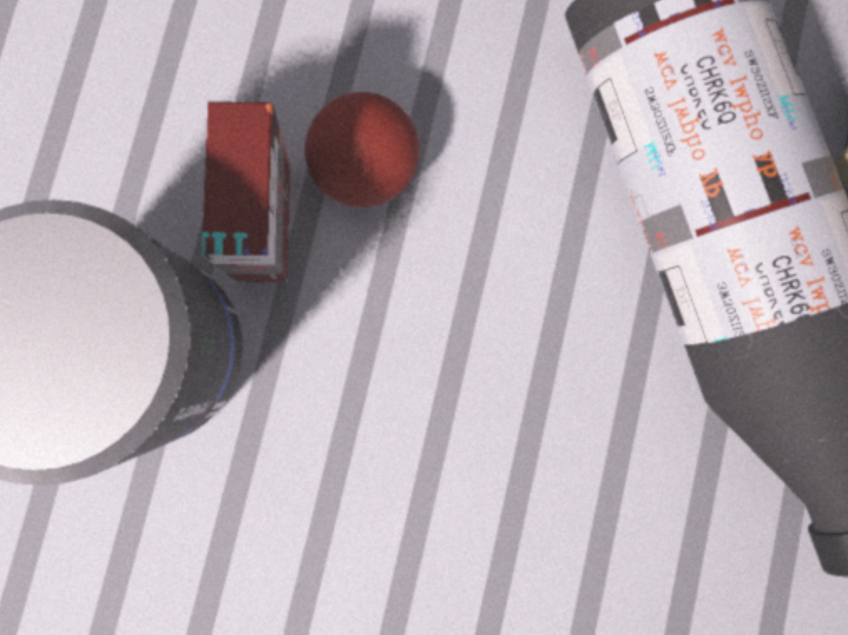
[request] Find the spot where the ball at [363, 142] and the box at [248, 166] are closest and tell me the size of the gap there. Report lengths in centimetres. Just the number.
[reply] 0.6
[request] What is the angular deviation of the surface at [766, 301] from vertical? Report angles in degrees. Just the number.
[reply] 63
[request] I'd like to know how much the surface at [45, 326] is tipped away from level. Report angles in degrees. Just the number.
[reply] 0
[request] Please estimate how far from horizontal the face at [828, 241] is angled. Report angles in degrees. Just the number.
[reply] 17
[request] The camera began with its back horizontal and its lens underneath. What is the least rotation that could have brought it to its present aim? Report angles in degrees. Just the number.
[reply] 5
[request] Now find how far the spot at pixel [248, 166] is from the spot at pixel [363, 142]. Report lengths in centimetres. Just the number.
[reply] 5.8
